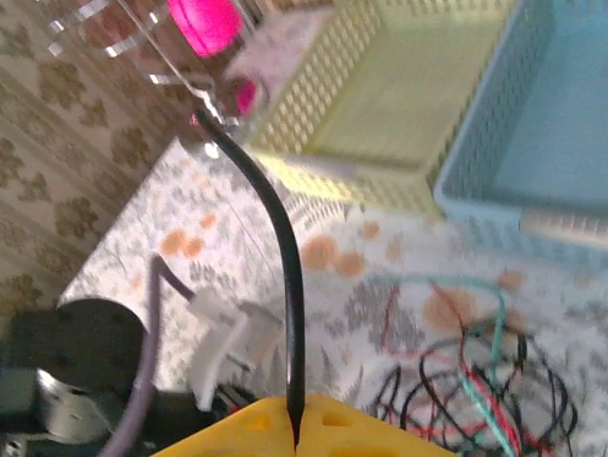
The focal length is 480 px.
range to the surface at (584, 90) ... 17.3 in
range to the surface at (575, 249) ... 12.9 in
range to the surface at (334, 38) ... 22.1 in
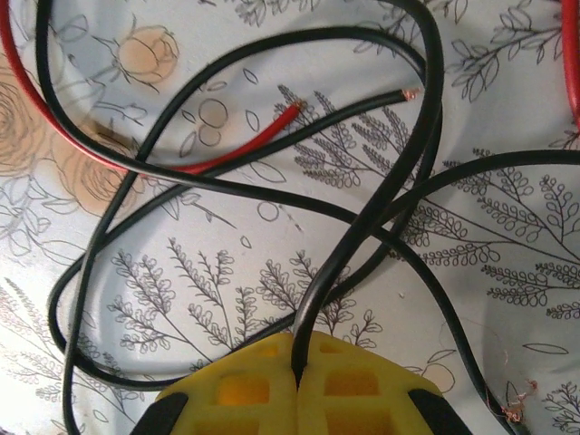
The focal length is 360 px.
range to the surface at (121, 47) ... 4.1 in
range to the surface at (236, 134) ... 4.0 in
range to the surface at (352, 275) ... 4.0 in
